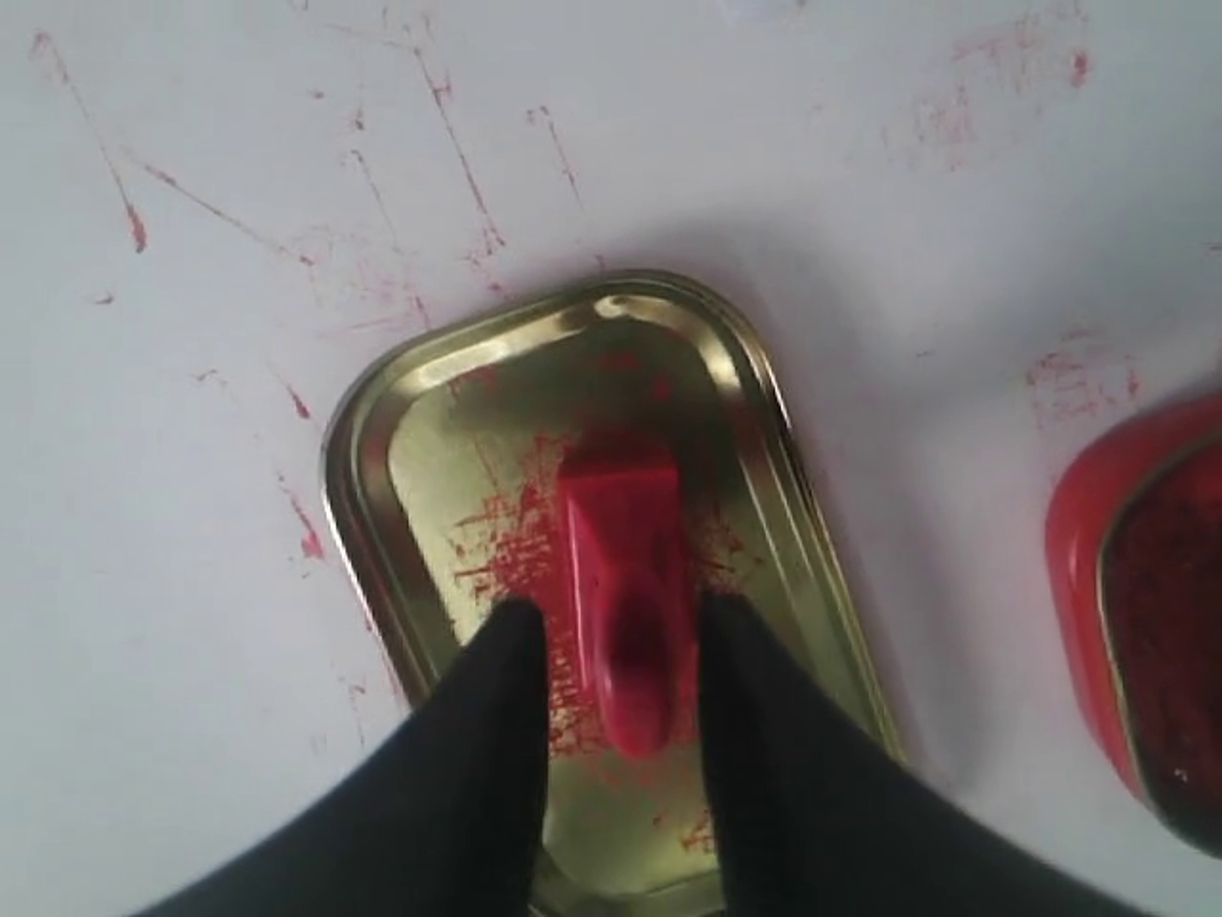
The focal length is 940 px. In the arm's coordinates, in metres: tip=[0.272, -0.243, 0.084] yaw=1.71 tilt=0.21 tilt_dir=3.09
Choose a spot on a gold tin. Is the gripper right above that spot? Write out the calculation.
Gold tin: pixel (447, 444)
Spot straight below the gripper: (614, 619)
Error right in the picture: about -0.030 m
Error up in the picture: about 0.017 m
Picture right, in the arm's axes = (cos(yaw), sin(yaw)) = (cos(1.71), sin(1.71)) = (-0.139, 0.990)
Picture up, in the arm's axes = (-sin(yaw), cos(yaw)) = (-0.990, -0.139)
Move = error right * picture right + error up * picture up = -0.030 * (-0.139, 0.990) + 0.017 * (-0.990, -0.139) = (-0.013, -0.032) m
New position = tip + move = (0.272, -0.243) + (-0.013, -0.032) = (0.259, -0.275) m
Length of the move = sqrt((-0.013)^2 + (-0.032)^2) = 0.035 m
Lined up (within 0.02 m)? 0.035 >= 0.02, so no
